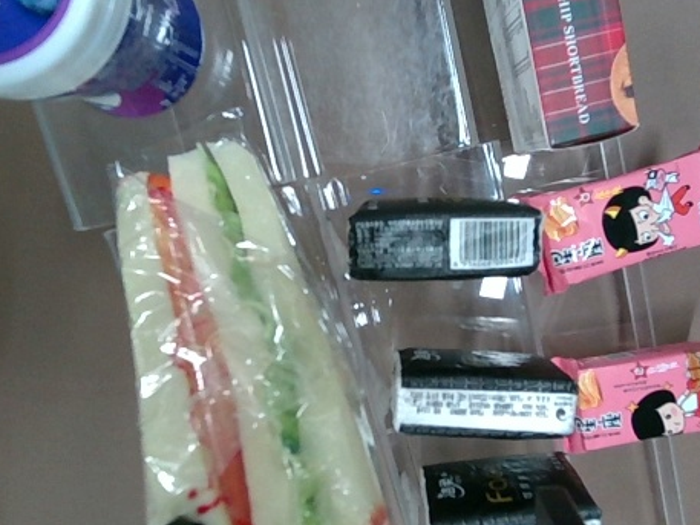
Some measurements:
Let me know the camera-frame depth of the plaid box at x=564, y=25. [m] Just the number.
0.239
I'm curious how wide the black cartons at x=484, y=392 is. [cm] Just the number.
3.7
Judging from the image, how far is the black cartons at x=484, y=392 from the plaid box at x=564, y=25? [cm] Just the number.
15.3
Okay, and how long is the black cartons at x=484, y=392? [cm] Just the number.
7.3
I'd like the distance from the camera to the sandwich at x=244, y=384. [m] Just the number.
0.144
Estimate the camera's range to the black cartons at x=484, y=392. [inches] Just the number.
9.3
